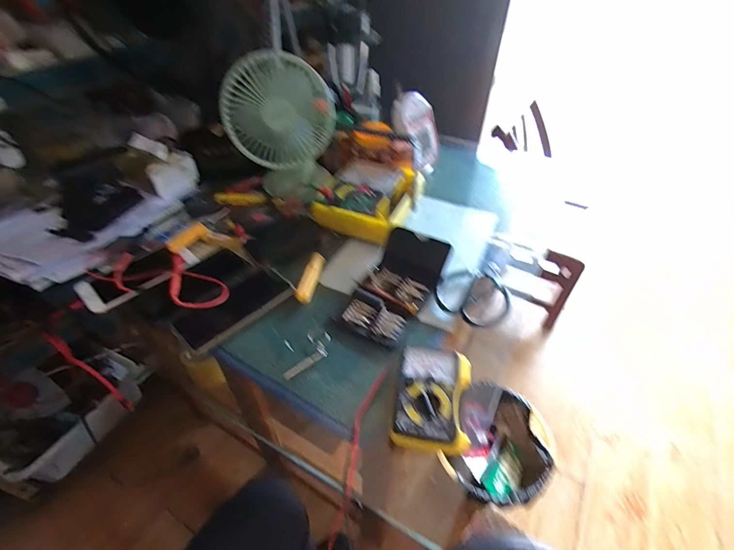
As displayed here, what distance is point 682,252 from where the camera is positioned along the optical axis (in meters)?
1.65

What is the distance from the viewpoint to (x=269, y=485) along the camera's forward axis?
0.54 meters

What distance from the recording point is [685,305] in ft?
4.77

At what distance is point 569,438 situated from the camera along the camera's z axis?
1102 millimetres

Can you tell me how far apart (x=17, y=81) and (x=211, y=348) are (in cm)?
59.7

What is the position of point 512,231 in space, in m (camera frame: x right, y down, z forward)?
(0.522, -0.156, 1.349)

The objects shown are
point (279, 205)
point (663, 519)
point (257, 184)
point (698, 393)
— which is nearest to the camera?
point (279, 205)

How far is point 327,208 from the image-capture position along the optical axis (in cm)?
62.3

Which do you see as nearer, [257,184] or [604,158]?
[257,184]

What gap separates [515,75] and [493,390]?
1195 mm

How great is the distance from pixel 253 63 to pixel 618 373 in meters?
1.35

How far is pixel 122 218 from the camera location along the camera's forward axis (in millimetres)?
633

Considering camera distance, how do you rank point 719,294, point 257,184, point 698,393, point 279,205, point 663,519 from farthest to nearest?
point 719,294, point 698,393, point 663,519, point 257,184, point 279,205

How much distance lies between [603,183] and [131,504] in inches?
83.25

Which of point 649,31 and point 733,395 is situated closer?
point 733,395

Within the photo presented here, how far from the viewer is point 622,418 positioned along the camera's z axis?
1.17 metres

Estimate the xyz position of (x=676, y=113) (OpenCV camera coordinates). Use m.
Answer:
(1.369, -0.717, 1.661)

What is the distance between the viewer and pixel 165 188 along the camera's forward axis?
2.267 feet

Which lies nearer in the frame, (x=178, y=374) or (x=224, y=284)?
(x=224, y=284)

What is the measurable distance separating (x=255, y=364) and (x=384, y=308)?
18.3cm

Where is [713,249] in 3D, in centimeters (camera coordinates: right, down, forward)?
(152.6, -11.4, 165.2)

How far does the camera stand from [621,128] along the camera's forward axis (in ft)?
5.58

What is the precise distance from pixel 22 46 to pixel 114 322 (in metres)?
0.59
